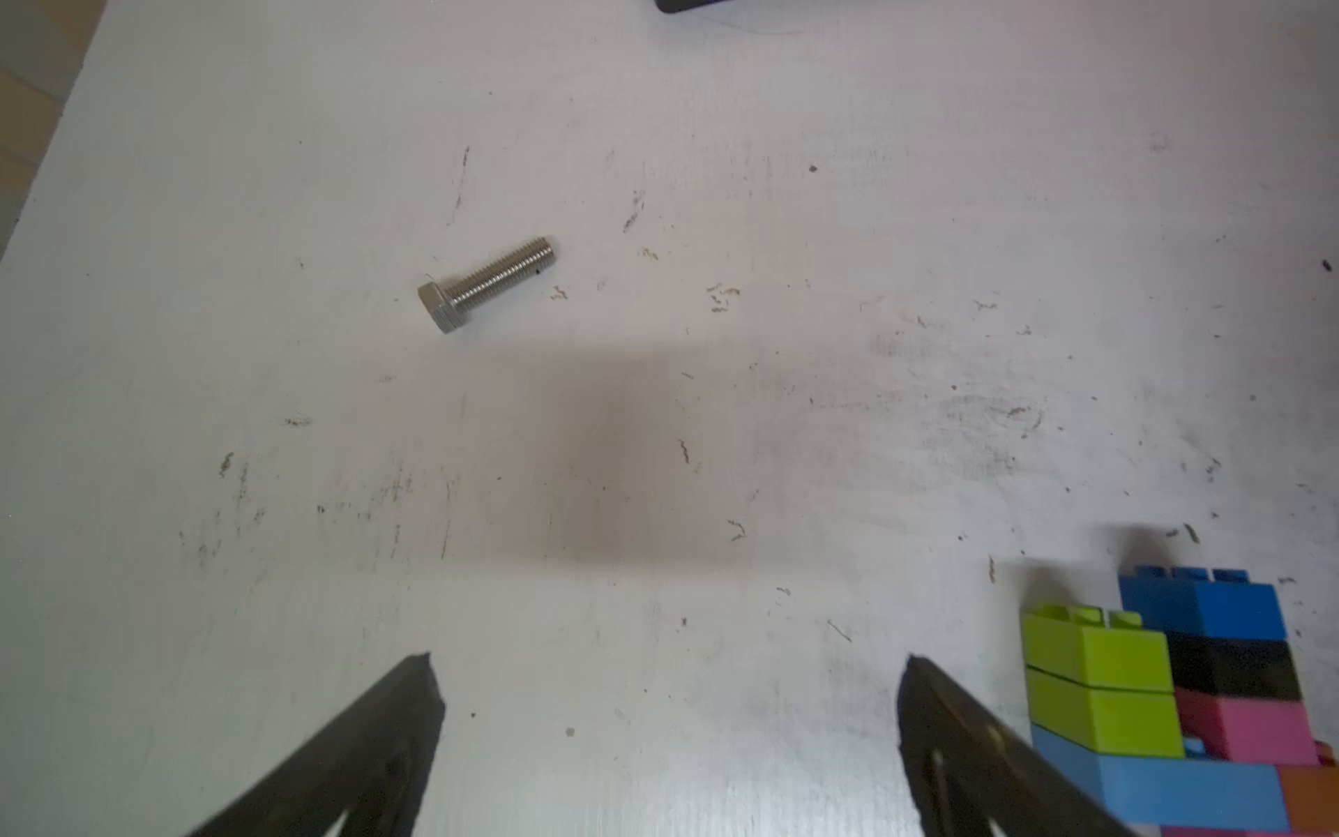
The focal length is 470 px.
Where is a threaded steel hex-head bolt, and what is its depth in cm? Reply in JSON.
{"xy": [485, 284], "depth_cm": 22.7}
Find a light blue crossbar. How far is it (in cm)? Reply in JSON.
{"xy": [1188, 785], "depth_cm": 16.3}
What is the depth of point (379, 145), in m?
0.264
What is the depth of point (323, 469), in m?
0.219
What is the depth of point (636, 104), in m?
0.270
